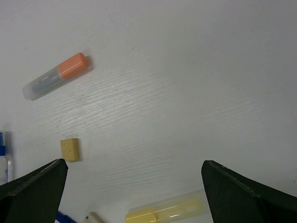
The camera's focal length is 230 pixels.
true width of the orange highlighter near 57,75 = 1.1in
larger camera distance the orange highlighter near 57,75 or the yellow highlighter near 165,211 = the orange highlighter
